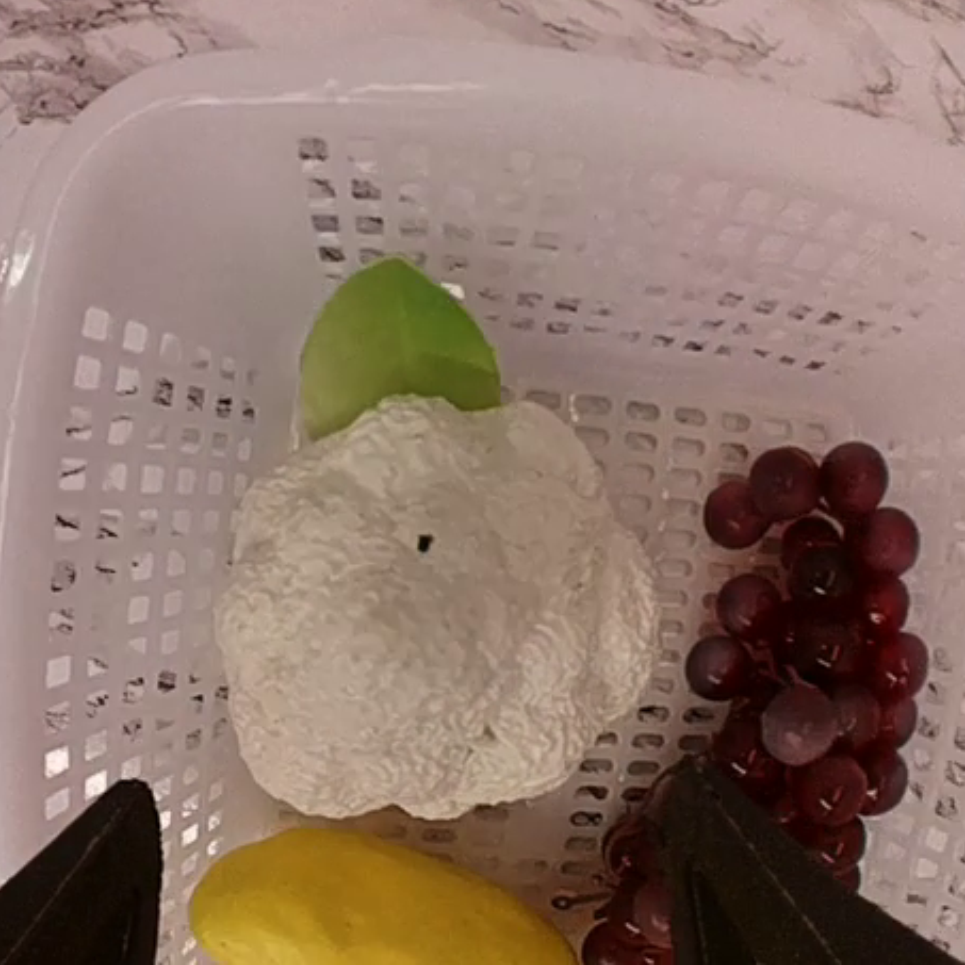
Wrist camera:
Prompt: Check whether the green leaf sits less than 200 mm away from the jaw tips. Answer yes or no.
Response: Yes

Prompt: Report fingertip-to-white lattice basket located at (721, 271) range. Answer in mm.
Response: About 139 mm

Prompt: What distance lies between the cauliflower and the tips of the gripper, in mm?
Response: About 56 mm

